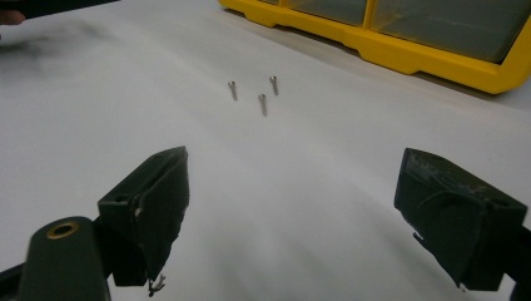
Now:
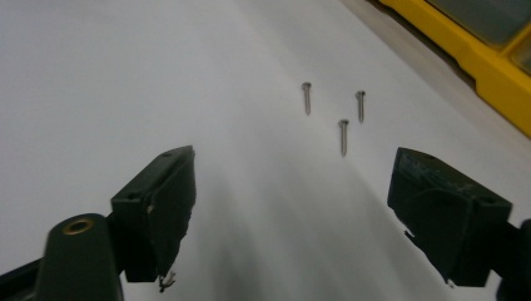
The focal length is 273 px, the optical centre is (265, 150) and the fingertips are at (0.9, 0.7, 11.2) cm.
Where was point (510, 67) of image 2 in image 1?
[373, 33]
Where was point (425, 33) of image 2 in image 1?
[315, 33]
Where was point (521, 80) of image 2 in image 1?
[386, 40]
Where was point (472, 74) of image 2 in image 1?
[354, 47]
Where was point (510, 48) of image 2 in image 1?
[365, 22]
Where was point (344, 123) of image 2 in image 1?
[262, 97]
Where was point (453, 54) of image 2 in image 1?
[337, 39]
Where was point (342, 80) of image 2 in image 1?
[258, 75]
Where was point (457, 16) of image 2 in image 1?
[327, 15]
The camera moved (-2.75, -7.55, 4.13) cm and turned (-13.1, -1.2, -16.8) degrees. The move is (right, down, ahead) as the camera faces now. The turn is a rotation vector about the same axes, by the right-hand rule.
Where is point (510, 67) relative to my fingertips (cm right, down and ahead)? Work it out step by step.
Match in image 1: (373, 33)
Lens distortion: small
With the camera's turn undone = (373, 33) rotated by (13.1, 1.2, 16.8) degrees = (437, -6)
Parallax in x = 437 − 510 = -73 px
Pixels from centre = 437 − 265 = 172 px
Depth = (focal length × move right − pixels from centre × move ahead) ÷ parallax = (273 × (-2.75) − 172 × 4.13) ÷ (-73) = (-750.75 − 710.36) ÷ (-73) = -1461.11 ÷ (-73) = 20.0 cm
Right of the camera ≈ 18.1 cm
Down from the camera ≈ -6.1 cm
Offset = (right, down, depth) − fingertips = (18.1, -6.1, 20.0) − (0.9, 0.7, 11.2) = (17.2, -6.8, 8.8) cm
Between the fingers? no
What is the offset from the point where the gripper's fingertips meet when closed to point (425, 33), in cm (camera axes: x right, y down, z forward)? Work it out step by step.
Match in image 1: (315, 33)
Lens distortion: small
With the camera's turn undone = (315, 33) rotated by (13.1, 1.2, 16.8) degrees = (374, -26)
Parallax in y = -26 − 33 = -59 px
Pixels from centre = -26 − 150 = -176 px
Depth = (focal length × move down − pixels from centre × move ahead) ÷ parallax = (273 × (-7.55) − (-176) × 4.13) ÷ (-59) = (-2061.15 − (-726.88)) ÷ (-59) = -1334.27 ÷ (-59) = 22.6 cm
Right of the camera = (x − centre x) × depth ÷ focal length = (425 − 265) × 22.6 ÷ 273 = 13.2 cm
Down from the camera = (y − centre y) × depth ÷ focal length = (33 − 150) × 22.6 ÷ 273 = -9.7 cm
Offset = (right, down, depth) − fingertips = (13.2, -9.7, 22.6) − (0.9, 0.7, 11.2) = (12.3, -10.4, 11.4) cm
Between the fingers? no
